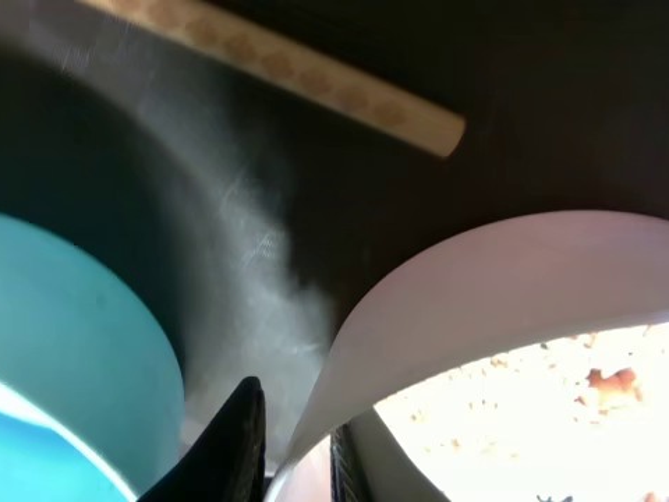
The point at (337, 60) appears at a camera distance of 83 millimetres.
Measured from the camera, the point at (32, 455) is 143 millimetres away.
The point at (431, 91) lies at roughly 85 millimetres from the camera.
